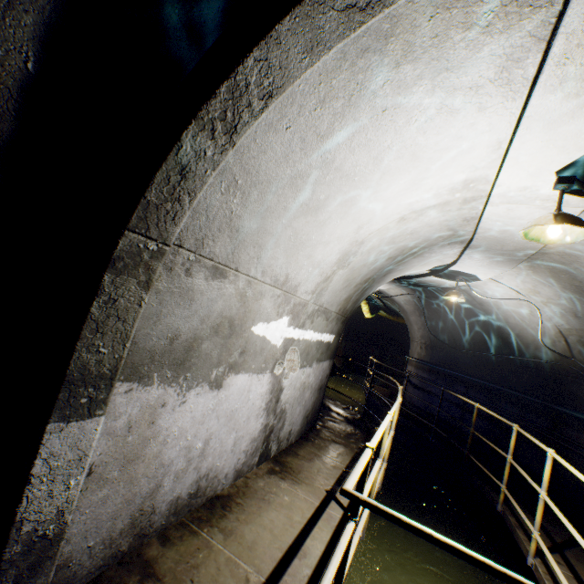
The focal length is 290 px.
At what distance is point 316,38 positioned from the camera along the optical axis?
1250 mm

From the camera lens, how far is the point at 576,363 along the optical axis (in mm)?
5289

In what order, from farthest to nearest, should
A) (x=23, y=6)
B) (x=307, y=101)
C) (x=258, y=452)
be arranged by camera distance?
(x=258, y=452) → (x=307, y=101) → (x=23, y=6)

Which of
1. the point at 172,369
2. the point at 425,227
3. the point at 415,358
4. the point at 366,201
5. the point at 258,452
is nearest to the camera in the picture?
the point at 172,369

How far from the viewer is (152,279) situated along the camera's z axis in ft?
5.00

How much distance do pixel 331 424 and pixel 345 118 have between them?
19.1ft

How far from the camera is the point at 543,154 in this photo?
231 cm

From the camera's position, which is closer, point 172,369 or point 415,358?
point 172,369

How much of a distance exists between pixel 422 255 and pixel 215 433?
439 centimetres

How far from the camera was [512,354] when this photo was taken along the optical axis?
23.0ft

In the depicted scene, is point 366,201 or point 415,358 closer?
point 366,201

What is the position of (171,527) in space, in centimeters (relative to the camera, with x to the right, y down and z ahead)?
(-103, 201, 249)

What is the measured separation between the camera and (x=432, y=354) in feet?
31.4

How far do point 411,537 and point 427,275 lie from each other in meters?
5.14

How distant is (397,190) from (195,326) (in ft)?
7.74

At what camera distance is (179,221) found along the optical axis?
150 cm

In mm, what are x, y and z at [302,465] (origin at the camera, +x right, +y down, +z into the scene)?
(148, 2458, 4129)

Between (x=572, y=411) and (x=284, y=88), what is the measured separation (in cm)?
705

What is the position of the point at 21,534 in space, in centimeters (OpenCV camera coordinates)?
(-119, 107, 129)

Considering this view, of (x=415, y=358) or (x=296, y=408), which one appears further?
(x=415, y=358)

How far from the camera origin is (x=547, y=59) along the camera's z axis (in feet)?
5.35

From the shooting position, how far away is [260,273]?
2.69 meters

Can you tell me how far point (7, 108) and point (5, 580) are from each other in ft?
6.34
